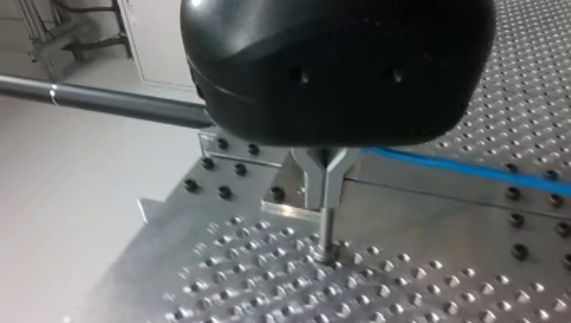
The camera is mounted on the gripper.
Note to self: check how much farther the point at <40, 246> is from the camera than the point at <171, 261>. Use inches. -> I'd say 38.7 in.
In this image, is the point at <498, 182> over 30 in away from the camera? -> no
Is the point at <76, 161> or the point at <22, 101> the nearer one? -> the point at <76, 161>
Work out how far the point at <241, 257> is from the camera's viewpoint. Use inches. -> Estimated at 11.0 in.
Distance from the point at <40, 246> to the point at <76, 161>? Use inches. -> I'd say 15.1 in.
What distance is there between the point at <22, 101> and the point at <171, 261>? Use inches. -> Best guess: 77.7 in.
